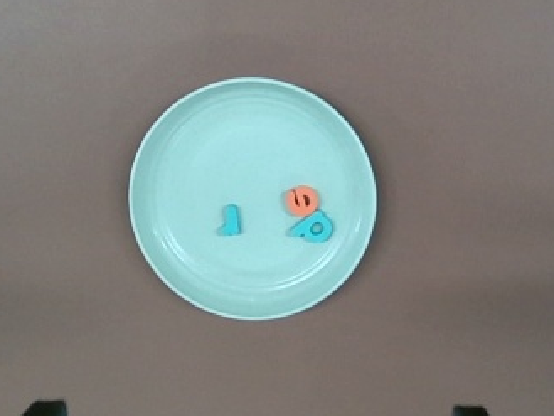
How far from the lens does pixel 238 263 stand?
56.0 centimetres

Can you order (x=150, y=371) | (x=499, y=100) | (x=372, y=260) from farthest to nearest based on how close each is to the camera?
(x=150, y=371) > (x=372, y=260) > (x=499, y=100)

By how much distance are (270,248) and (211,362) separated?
0.120 m

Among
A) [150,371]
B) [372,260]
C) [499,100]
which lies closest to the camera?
[499,100]

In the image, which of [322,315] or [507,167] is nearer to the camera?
[507,167]

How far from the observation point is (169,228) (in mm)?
554

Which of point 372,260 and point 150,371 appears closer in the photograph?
point 372,260

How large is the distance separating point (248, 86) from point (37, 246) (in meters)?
0.233

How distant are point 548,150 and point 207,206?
286 millimetres

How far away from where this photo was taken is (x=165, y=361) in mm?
590

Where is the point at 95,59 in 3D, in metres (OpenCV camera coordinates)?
(-0.148, -0.122, 0.536)

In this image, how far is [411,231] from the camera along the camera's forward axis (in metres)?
0.548

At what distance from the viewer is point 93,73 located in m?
0.539

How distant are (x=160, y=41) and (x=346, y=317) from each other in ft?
0.919

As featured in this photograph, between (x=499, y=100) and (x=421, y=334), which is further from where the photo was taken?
(x=421, y=334)

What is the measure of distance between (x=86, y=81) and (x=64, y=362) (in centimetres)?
25.1

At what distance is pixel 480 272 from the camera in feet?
1.808

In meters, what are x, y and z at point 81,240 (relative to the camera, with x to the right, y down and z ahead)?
(-0.167, 0.027, 0.571)

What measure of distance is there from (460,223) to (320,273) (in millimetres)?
125

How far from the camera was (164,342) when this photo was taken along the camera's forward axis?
0.586 meters

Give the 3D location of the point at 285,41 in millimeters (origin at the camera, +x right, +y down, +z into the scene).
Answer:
(7, -135, 522)

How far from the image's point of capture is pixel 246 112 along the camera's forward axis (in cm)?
53.0

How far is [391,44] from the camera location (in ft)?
1.695
